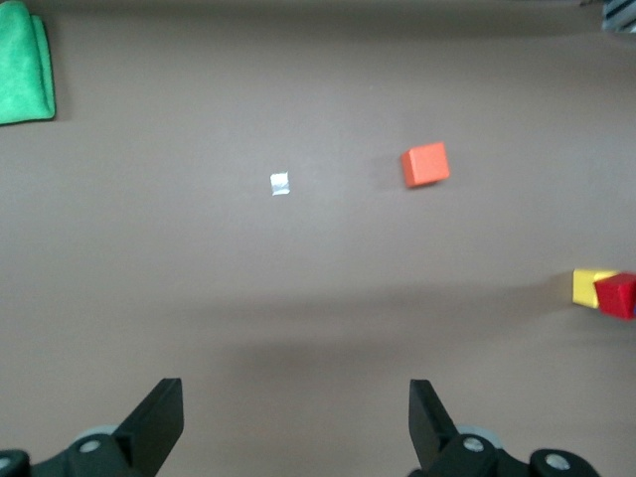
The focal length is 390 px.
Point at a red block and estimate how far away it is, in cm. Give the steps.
Location: (614, 290)
Opposite edges: (615, 275), (615, 315)
Size in pixels = 315 - 275 = 40 px
True size ≈ 5.5 cm
Depth = focal length * true size / size in pixels = 390 * 5.5 / 40 = 53.6 cm
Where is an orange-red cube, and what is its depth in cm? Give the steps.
Location: (424, 163)
Opposite edges: (403, 169), (446, 160)
Size in pixels = sqrt((446 - 403)^2 + (169 - 160)^2) = 44 px
True size ≈ 6.0 cm
Depth = focal length * true size / size in pixels = 390 * 6.0 / 44 = 53.2 cm
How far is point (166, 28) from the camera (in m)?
0.56
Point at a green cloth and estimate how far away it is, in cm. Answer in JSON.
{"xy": [27, 96], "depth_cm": 53.4}
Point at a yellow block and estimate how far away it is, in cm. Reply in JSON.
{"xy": [583, 292], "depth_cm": 58.2}
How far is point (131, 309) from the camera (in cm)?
57.2
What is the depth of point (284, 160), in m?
0.57
